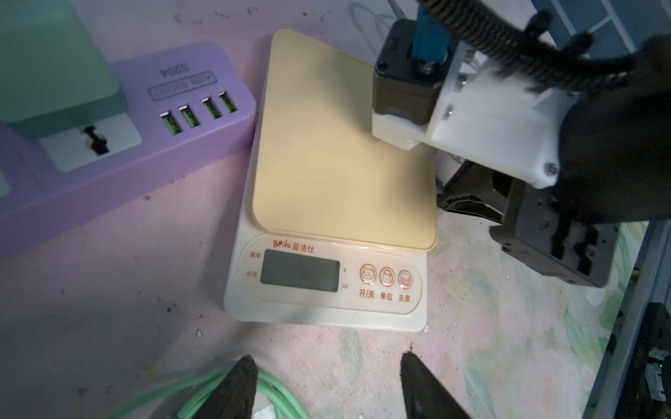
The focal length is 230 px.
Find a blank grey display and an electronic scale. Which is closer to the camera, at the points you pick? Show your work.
Blank grey display: pixel (299, 270), depth ≈ 13.5 cm
Electronic scale: pixel (338, 145), depth ≈ 15.7 cm
Compare the depths: 13.5 < 15.7
Closer: blank grey display
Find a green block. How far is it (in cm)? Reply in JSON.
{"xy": [54, 72], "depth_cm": 8.6}
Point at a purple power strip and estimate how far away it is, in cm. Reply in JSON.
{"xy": [145, 145], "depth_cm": 11.4}
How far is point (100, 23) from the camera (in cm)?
14.0
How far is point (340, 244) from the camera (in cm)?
14.7
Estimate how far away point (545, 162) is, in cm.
10.1
